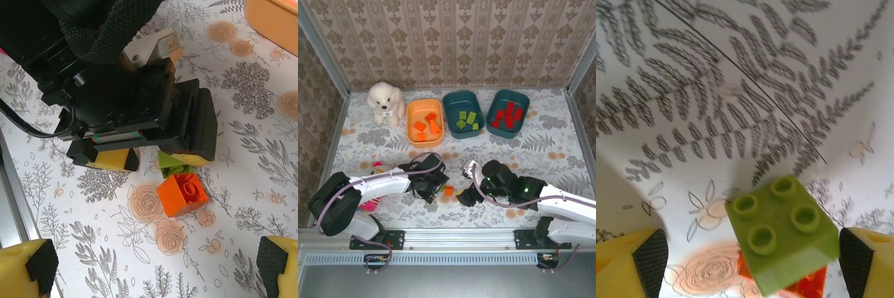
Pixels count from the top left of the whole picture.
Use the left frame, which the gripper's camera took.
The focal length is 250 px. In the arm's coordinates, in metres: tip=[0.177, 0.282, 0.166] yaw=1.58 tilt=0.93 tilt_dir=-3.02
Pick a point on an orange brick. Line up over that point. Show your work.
Orange brick: at (183, 193)
Spot straight below the gripper: (182, 269)
Gap right in the picture ≈ 0.007 m
Gap up in the picture ≈ 0.063 m
Picture right, in the arm's axes = (cos(yaw), sin(yaw)) = (cos(1.58), sin(1.58)) = (-0.009, 1.000)
Picture up, in the arm's axes = (-sin(yaw), cos(yaw)) = (-1.000, -0.009)
Move = gap right × picture right + gap up × picture up = 0.007 × (-0.009, 1.000) + 0.063 × (-1.000, -0.009) = (-0.063, 0.006) m
Goal = tip + move = (0.177, 0.282) + (-0.063, 0.006) = (0.114, 0.288) m
Distance to move = √((-0.063)² + 0.006²) = 0.063 m
Lined up already (within 0.02 m)? 0.063 ≥ 0.02, so no
